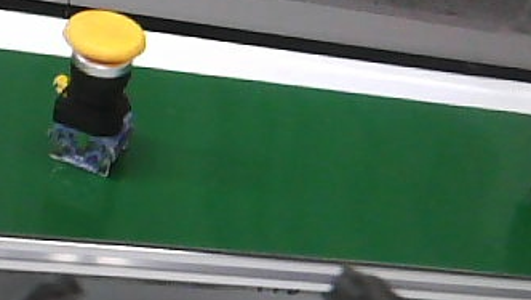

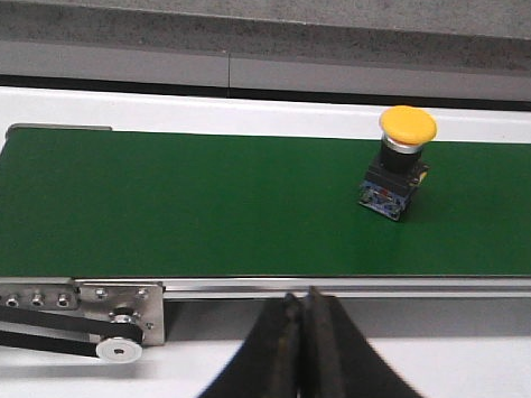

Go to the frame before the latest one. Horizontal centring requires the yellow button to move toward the right.
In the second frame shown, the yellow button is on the right.
